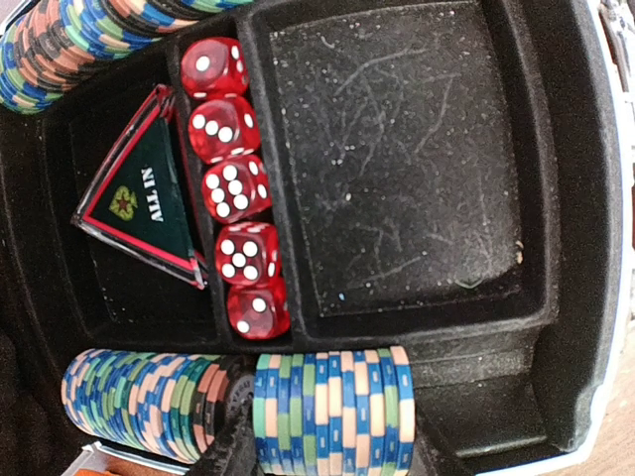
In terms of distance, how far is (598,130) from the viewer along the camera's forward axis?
5.2 cm

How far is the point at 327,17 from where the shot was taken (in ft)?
0.274

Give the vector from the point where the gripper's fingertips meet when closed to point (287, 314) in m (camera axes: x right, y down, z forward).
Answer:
(-0.013, -0.032, 0.005)

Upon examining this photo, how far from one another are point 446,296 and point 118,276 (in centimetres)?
12.4

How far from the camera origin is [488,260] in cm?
9.3

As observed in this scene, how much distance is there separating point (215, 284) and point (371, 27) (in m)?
0.090

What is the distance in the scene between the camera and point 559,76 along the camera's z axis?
0.059 meters

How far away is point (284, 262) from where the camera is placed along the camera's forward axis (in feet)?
0.305

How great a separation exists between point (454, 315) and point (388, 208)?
37mm

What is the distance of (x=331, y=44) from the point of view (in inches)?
3.40

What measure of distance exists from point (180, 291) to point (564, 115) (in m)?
0.131

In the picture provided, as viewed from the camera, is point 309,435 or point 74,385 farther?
point 74,385

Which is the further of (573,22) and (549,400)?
(549,400)

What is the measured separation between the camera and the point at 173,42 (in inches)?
3.15

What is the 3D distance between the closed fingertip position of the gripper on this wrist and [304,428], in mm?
22

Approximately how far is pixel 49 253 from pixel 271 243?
0.096 m

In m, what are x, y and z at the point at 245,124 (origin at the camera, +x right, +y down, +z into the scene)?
(-0.022, -0.034, 0.086)

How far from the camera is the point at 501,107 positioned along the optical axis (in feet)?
0.269

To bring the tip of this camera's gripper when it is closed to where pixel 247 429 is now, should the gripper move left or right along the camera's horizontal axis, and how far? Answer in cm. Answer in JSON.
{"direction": "left", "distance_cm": 2.1}

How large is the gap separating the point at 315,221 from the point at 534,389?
0.095 meters

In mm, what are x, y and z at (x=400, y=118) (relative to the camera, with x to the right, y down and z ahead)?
(21, -37, 89)

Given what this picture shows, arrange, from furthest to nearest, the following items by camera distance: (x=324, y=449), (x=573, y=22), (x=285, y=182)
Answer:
(x=285, y=182) > (x=324, y=449) > (x=573, y=22)

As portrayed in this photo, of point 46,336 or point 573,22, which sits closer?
point 573,22

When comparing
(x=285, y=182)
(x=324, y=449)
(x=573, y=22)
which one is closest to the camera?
(x=573, y=22)

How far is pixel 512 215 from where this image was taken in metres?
0.088

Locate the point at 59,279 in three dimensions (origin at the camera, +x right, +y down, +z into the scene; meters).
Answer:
(-0.109, 0.013, 0.105)

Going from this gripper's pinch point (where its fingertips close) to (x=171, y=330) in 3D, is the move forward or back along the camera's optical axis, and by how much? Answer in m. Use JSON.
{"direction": "forward", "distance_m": 0.018}
